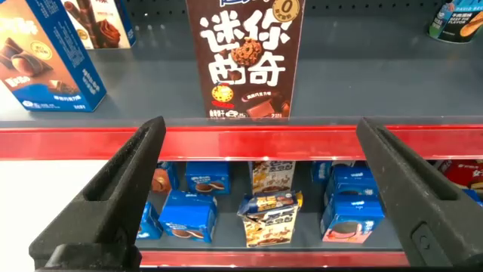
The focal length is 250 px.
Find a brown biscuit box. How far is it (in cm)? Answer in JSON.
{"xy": [245, 29], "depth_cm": 20.3}
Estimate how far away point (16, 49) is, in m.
0.24
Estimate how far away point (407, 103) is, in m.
0.29
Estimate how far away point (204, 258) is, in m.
0.60
